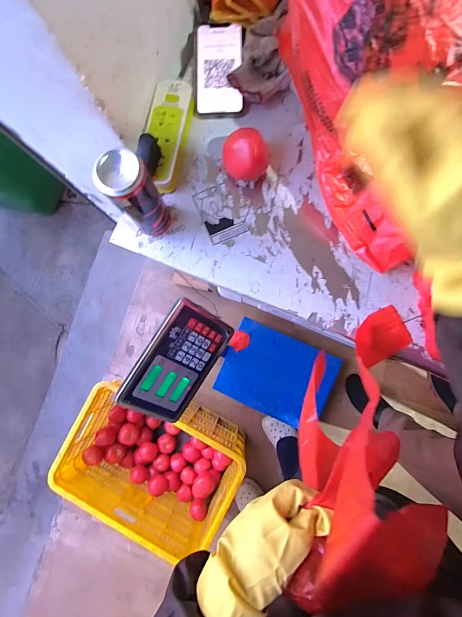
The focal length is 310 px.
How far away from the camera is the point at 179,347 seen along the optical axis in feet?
1.930

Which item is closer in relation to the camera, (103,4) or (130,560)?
(103,4)

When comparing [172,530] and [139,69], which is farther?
[172,530]

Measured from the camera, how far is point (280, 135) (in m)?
0.462

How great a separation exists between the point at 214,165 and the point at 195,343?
0.318m

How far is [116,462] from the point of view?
1.109 metres

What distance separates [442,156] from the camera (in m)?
0.188

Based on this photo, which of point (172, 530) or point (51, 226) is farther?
point (51, 226)

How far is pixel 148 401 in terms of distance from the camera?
1.949 feet

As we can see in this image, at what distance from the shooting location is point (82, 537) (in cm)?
119.7

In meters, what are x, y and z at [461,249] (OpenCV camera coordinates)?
(0.158, -0.040, 0.211)

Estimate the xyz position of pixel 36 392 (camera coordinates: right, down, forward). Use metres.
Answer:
(-1.034, 0.445, 1.641)

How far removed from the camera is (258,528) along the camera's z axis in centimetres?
28.8

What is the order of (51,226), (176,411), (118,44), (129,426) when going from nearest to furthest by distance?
(118,44) < (176,411) < (129,426) < (51,226)

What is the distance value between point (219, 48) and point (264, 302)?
1.285 ft

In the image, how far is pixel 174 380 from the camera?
60.9cm

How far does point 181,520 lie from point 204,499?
98mm

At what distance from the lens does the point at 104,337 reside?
1.401 metres

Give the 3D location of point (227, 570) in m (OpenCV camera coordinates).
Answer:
(-0.003, 0.235, 0.278)

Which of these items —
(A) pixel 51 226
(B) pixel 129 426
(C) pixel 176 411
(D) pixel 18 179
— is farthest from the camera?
(A) pixel 51 226

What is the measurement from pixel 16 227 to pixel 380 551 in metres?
1.961

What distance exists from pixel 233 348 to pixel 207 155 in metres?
0.710

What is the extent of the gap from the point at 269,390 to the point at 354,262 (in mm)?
714
